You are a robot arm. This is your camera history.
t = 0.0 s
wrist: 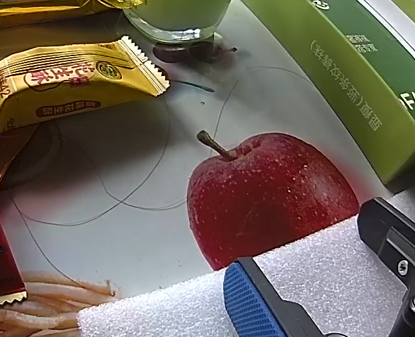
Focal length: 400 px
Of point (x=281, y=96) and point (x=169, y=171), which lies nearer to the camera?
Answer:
Point (x=169, y=171)
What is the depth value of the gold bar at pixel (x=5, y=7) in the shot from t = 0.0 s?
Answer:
16.0 cm
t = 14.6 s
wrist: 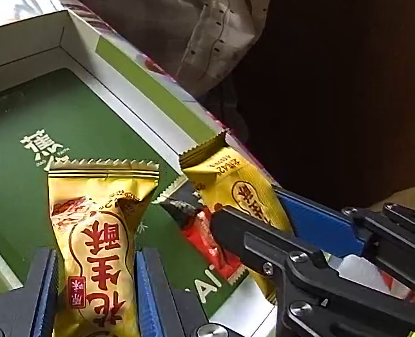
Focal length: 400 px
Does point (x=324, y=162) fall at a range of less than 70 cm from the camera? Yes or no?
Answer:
No
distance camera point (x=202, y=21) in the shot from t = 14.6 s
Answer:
61.3 cm
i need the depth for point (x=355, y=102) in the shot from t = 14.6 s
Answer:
86.2 cm
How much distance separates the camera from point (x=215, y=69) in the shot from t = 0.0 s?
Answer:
19.8 cm
